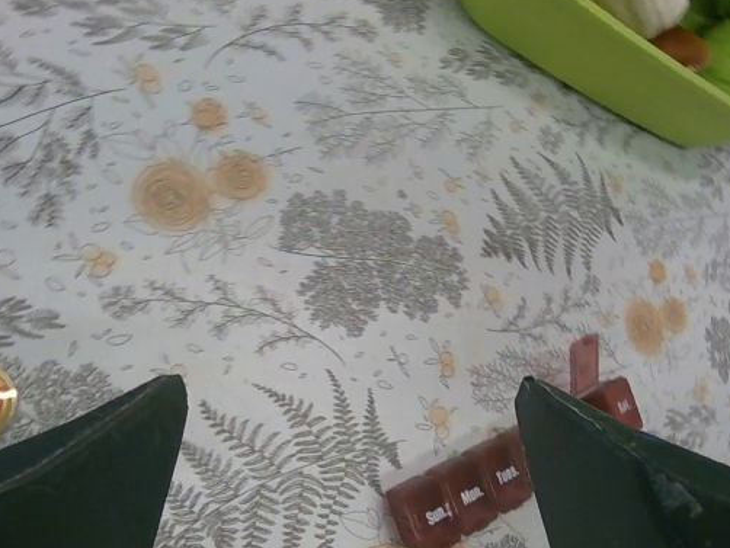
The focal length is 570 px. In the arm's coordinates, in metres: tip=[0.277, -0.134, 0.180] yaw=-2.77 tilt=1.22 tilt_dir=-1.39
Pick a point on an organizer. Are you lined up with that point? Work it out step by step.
Organizer: at (528, 7)
Spot straight below the gripper: (209, 439)
Error right in the picture ≈ 0.176 m
Error up in the picture ≈ 0.291 m
Picture right, in the arm's axes = (cos(yaw), sin(yaw)) = (cos(-2.77), sin(-2.77)) = (-0.932, -0.363)
Picture up, in the arm's axes = (-sin(yaw), cos(yaw)) = (0.363, -0.932)
Move = error right · picture right + error up · picture up = 0.176 · (-0.932, -0.363) + 0.291 · (0.363, -0.932) = (-0.058, -0.335) m
Goal = tip + move = (0.277, -0.134) + (-0.058, -0.335) = (0.219, -0.469) m
Length of the move = √((-0.058)² + (-0.335)²) = 0.340 m
Lined up (within 0.02 m)? 0.340 ≥ 0.02, so no
